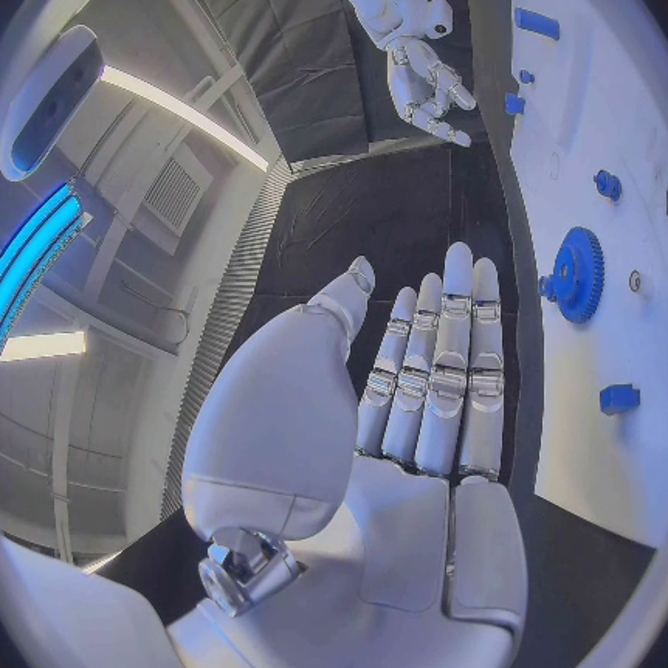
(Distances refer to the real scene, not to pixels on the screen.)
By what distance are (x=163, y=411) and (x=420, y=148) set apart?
2609 millimetres

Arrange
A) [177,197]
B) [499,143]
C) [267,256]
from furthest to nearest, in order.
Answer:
[177,197] > [267,256] > [499,143]

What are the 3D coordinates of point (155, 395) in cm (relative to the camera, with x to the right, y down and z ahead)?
(-172.0, 47.4, 156.4)

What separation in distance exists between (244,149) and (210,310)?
1.168m

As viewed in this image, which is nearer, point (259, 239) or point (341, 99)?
point (341, 99)

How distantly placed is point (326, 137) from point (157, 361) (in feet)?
6.898

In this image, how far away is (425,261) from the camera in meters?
0.743

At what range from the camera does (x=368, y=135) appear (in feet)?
3.388

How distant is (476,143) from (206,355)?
2123 mm

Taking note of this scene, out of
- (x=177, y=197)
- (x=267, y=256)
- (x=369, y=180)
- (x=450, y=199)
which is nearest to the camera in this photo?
(x=450, y=199)

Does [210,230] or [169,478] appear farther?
[210,230]

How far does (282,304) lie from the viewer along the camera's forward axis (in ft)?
3.513

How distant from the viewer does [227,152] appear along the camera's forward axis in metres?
1.861

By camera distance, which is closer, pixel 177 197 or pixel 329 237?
pixel 329 237

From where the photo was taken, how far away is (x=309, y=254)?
1.067 m

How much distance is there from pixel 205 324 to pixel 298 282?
1142mm

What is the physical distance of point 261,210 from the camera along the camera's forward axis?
1660mm

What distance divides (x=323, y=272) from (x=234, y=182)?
1.832m

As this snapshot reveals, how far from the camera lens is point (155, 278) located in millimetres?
1589

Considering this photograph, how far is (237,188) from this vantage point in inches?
76.90

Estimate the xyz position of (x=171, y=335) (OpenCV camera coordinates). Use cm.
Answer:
(-156.4, 1.0, 166.6)

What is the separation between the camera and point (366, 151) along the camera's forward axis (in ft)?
3.580

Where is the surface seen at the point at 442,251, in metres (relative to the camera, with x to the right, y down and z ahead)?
(0.412, -0.252, 0.712)
